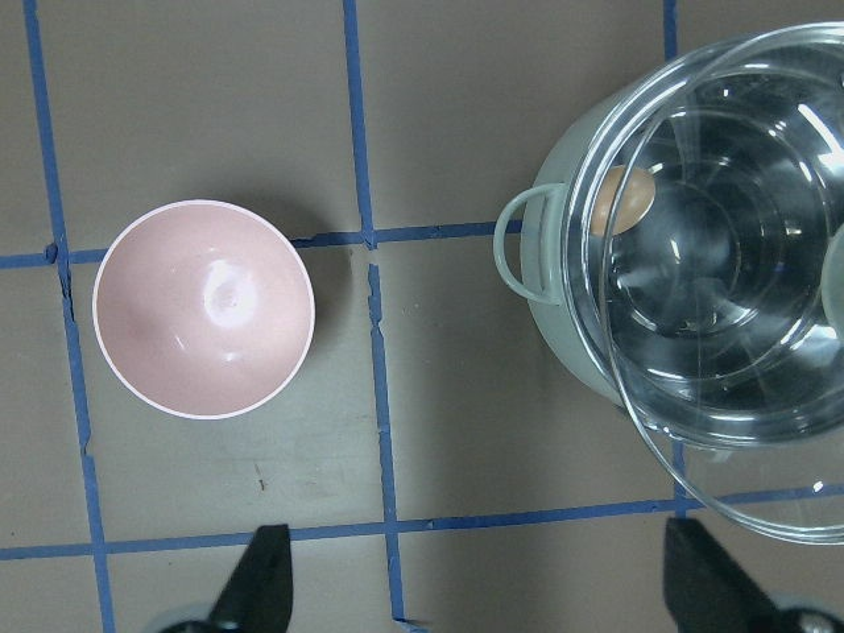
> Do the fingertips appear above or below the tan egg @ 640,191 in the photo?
Below
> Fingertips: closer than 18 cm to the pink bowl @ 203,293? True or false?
False
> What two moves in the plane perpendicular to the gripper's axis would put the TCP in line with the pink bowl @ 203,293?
Left: 18.5 cm; up: 4.2 cm
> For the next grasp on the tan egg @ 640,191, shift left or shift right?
Right
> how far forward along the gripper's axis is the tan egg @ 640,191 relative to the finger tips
Approximately 26.2 cm
